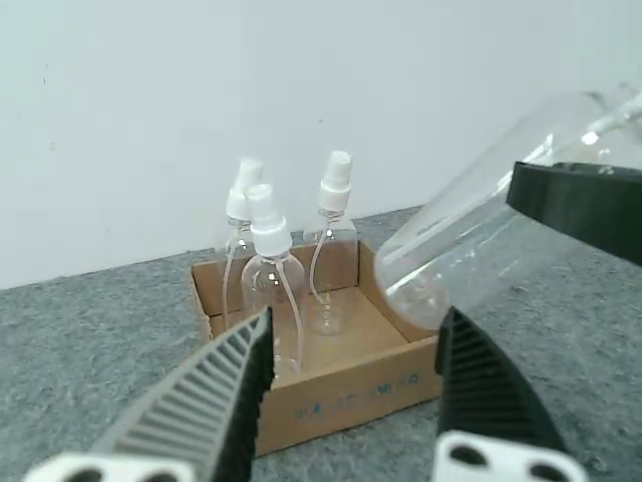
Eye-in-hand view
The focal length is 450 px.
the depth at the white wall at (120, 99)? The white wall at (120, 99) is at a depth of 41.6 centimeters.
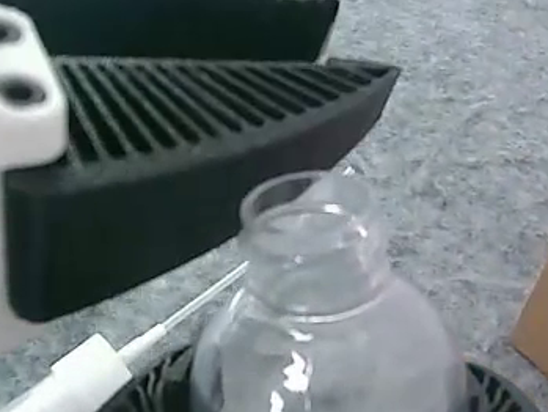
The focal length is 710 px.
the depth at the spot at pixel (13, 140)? The spot at pixel (13, 140) is at a depth of 7.4 centimeters.
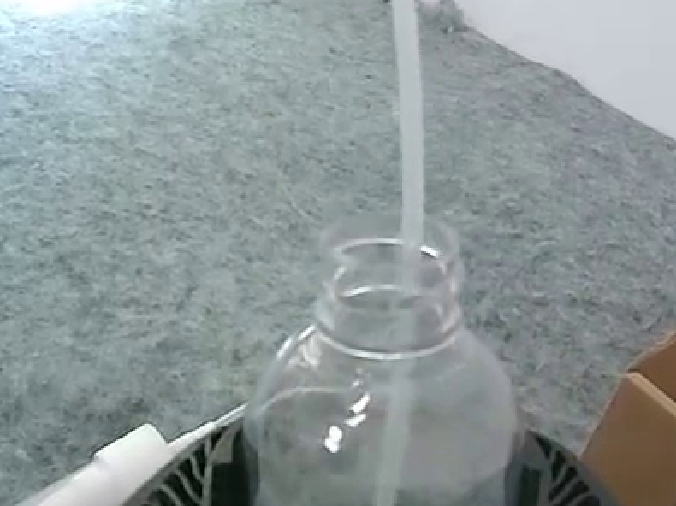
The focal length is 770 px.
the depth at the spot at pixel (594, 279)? The spot at pixel (594, 279) is at a depth of 35.3 centimeters.
